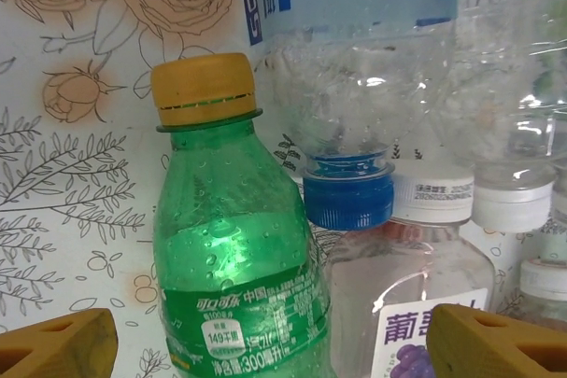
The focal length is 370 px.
The bottle at (244, 289) closer than 28 mm to the fingertips? Yes or no?
Yes.
Determine the lateral and vertical displacement of the end effector required to align it with the green label in the tool frame.
8 mm left, then 7 mm down.
